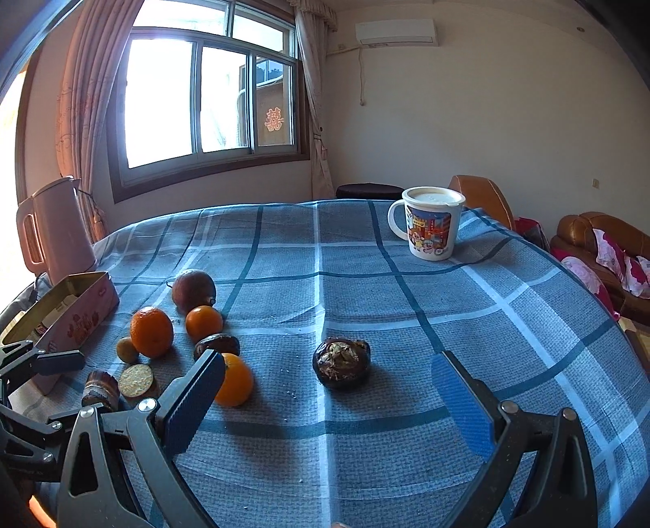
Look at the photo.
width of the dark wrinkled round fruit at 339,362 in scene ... 0.04 m
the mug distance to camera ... 0.31 m
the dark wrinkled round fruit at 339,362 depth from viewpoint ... 0.16 m
